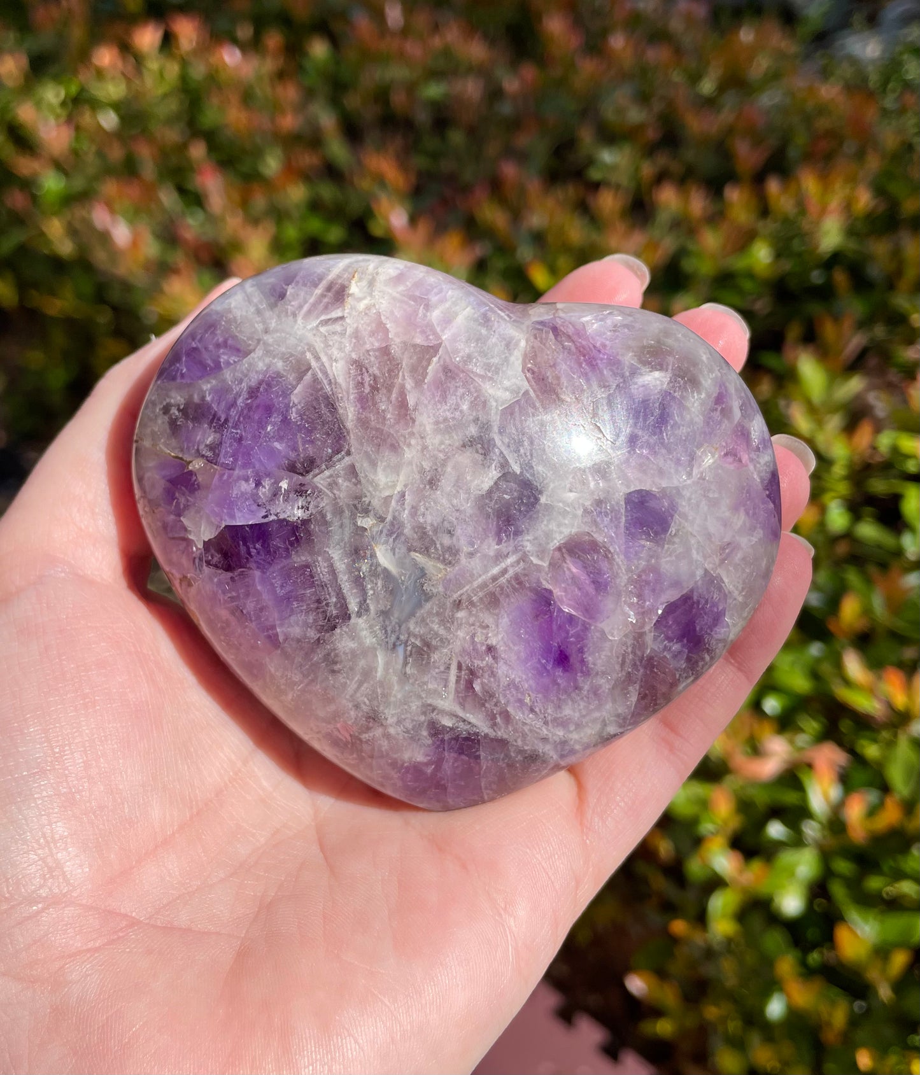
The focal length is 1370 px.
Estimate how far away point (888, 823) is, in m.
0.23
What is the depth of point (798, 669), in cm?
24.6
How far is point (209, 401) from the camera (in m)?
0.20
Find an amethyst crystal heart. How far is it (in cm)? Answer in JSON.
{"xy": [454, 518], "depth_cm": 19.7}
